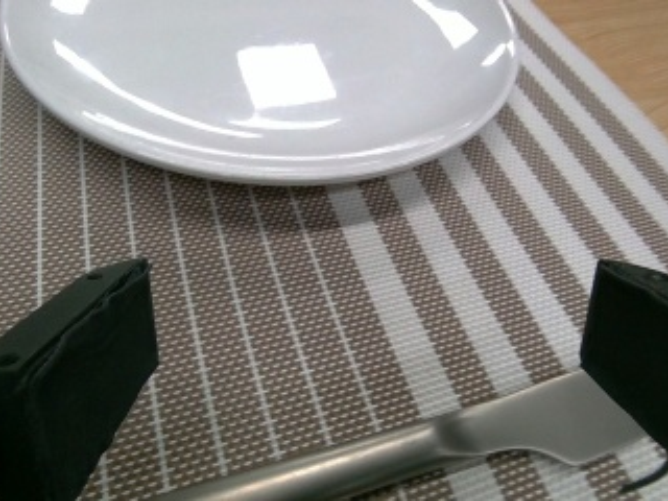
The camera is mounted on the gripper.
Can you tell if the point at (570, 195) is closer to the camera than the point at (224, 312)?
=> No.
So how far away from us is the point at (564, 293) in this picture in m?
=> 0.143
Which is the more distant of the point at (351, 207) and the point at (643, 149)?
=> point at (643, 149)
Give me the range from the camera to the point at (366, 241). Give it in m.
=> 0.145
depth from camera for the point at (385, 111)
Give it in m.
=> 0.175
